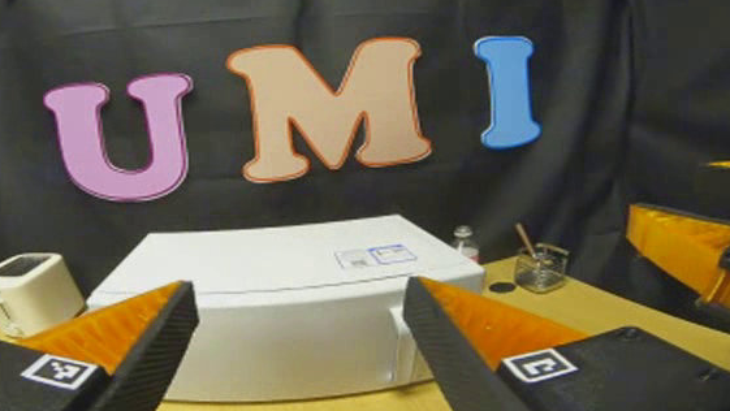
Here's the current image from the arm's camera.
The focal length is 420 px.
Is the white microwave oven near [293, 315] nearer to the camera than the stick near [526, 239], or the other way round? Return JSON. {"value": "white microwave oven"}
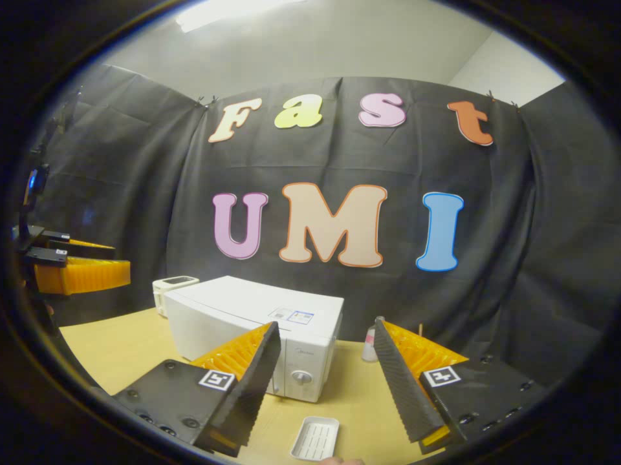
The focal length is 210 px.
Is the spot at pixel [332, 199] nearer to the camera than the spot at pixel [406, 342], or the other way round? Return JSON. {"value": "spot at pixel [406, 342]"}
